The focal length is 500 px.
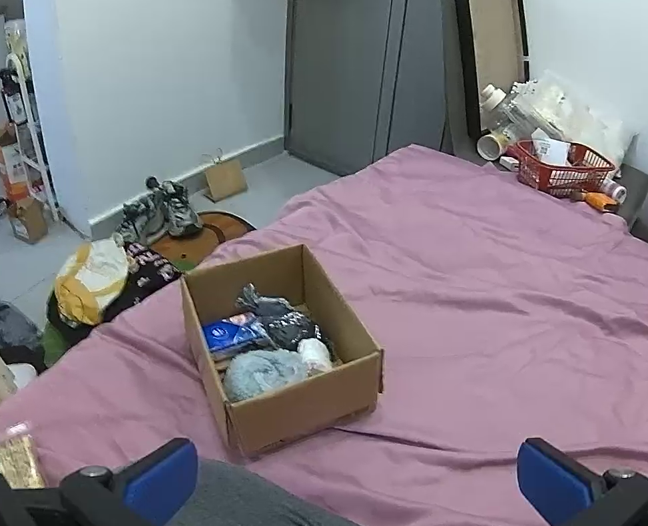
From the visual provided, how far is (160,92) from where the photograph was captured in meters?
1.495

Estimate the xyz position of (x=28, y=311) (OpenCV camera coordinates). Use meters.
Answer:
(-0.855, 0.115, 1.244)

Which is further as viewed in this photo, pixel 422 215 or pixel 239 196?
pixel 239 196

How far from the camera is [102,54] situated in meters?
1.277

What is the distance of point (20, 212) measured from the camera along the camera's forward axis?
145.1cm

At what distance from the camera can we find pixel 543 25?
1.171 meters

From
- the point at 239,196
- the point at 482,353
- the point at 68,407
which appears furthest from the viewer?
the point at 239,196

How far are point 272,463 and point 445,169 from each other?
2.260 feet

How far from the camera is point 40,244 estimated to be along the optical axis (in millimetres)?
1494

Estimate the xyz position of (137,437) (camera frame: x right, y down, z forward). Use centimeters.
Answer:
(-19.9, 17.6, 47.1)

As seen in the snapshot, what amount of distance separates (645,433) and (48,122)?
167.3 cm

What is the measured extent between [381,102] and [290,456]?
143.8cm

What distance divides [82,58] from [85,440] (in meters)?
1.192

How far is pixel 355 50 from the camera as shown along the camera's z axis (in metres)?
1.631

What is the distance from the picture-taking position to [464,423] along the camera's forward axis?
1.587ft

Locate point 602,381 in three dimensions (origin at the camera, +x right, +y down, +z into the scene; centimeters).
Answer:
(33.8, 13.7, 52.2)

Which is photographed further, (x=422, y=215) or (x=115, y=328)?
(x=422, y=215)

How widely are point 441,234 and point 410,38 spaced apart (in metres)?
0.986

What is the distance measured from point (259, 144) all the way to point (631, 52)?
54.86 inches

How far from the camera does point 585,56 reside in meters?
1.130

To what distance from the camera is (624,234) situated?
78.7 centimetres

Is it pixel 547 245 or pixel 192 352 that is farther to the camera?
pixel 547 245

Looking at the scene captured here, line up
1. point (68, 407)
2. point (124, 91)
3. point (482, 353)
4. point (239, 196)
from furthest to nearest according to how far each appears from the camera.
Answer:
point (239, 196) → point (124, 91) → point (482, 353) → point (68, 407)
